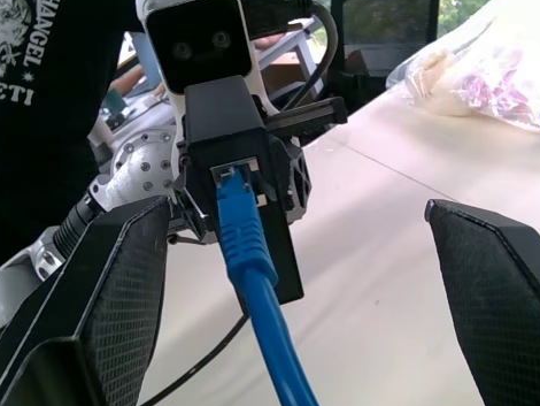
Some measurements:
camera range to the surface at (539, 170) = 41.5 cm
the surface at (391, 313) distance from viewpoint = 36.8 cm
depth margin the surface at (375, 281) over the surface at (238, 128) = 27.7 cm
the surface at (342, 320) depth value = 38.7 cm
measured depth of the surface at (302, 15) = 20.1 cm
real distance the surface at (392, 114) to the surface at (238, 128) = 54.7 cm
the surface at (392, 114) camera range = 63.6 cm
